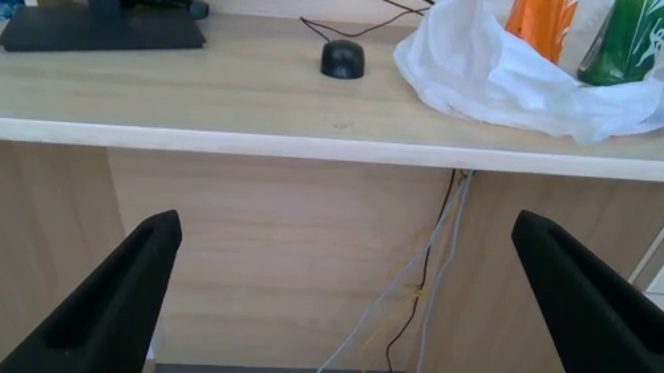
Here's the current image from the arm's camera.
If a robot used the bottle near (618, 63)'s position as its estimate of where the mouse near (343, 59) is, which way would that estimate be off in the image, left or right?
right

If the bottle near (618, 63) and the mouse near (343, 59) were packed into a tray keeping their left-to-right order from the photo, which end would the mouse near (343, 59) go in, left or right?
left

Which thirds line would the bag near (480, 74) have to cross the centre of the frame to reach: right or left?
left

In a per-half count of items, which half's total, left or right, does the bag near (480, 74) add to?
right

